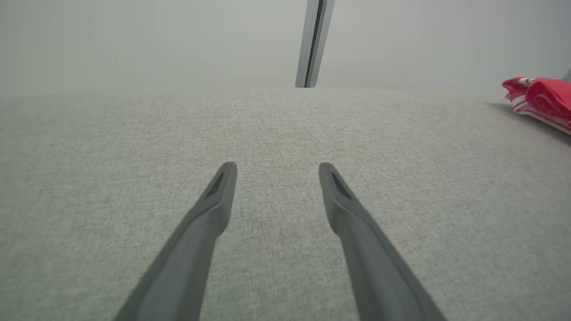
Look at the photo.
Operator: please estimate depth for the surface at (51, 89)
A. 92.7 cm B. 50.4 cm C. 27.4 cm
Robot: B
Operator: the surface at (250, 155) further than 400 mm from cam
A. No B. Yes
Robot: A
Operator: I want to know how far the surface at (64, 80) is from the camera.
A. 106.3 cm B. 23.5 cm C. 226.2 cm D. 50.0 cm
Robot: D
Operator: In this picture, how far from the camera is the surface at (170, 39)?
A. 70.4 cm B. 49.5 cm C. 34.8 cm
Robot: B
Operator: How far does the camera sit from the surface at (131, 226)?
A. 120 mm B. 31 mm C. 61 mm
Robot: A
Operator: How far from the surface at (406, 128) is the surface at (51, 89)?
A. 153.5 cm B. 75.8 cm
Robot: B
